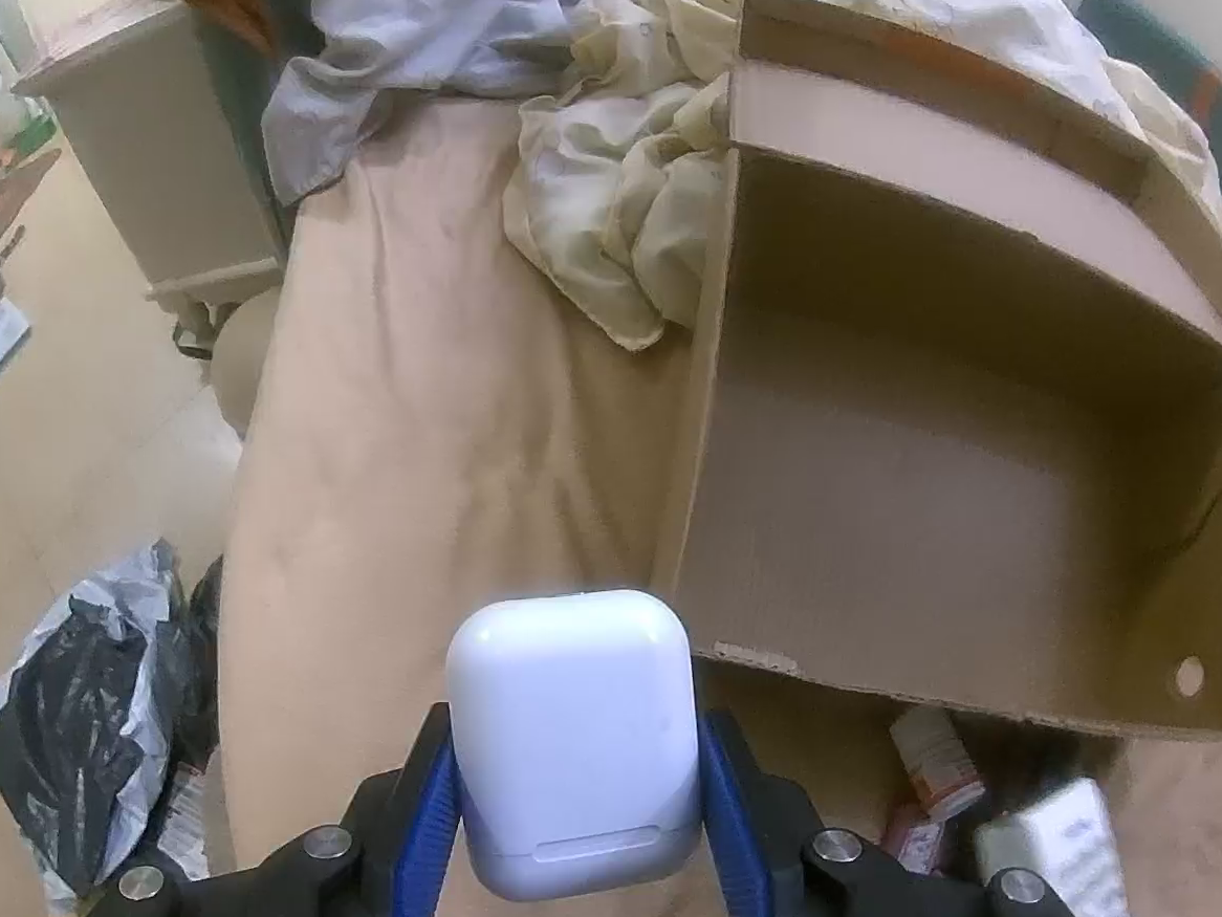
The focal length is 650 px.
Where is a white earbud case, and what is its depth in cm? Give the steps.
Location: (574, 741)
Edge pixels: (456, 758), (699, 729)
Apparent size = sqrt((699 - 456)^2 + (758 - 729)^2) = 245 px
Physical size ≈ 4.1 cm
Distance from the camera = focal length * physical size / apparent size = 650 * 4.1 / 245 = 10.9 cm
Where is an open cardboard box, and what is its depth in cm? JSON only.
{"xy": [957, 510], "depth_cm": 27.9}
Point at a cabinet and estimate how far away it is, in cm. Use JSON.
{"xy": [171, 144], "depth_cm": 54.4}
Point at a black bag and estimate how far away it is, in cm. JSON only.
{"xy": [87, 741], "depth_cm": 51.1}
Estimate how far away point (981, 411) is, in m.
0.289
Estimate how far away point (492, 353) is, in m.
0.320
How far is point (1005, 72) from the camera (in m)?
0.247
